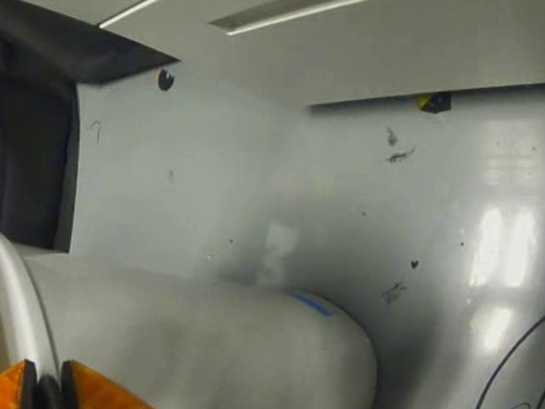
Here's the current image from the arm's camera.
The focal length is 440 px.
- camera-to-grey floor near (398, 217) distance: 51 centimeters
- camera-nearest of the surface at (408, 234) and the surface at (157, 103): The surface at (408, 234)
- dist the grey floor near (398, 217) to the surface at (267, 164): 21 centimeters
